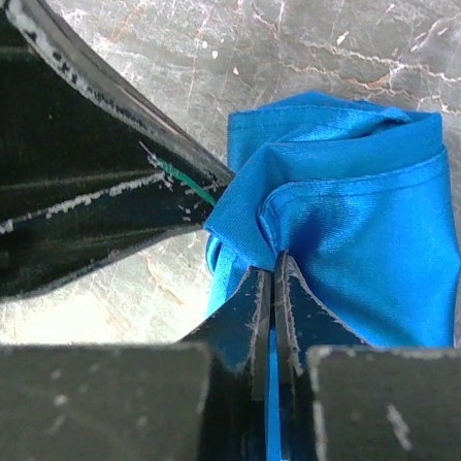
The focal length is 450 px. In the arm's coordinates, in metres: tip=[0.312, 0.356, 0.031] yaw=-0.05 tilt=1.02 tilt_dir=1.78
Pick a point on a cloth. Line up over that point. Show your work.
Cloth: at (337, 195)
Where the gripper would land: (298, 263)
Error right in the picture ~ 0.024 m
Error up in the picture ~ 0.021 m
Picture right, in the arm's axes = (cos(yaw), sin(yaw)) = (cos(-0.05), sin(-0.05)) = (0.999, -0.050)
Picture up, in the arm's axes = (-sin(yaw), cos(yaw)) = (0.050, 0.999)
Move = error right * picture right + error up * picture up = 0.024 * (0.999, -0.050) + 0.021 * (0.050, 0.999) = (0.025, 0.020) m
Target = tip + move = (0.312, 0.356) + (0.025, 0.020) = (0.337, 0.376) m
Length of the move = sqrt(0.025**2 + 0.020**2) = 0.032 m
Lined up before moving (within 0.02 m)? 0.032 >= 0.02, so no
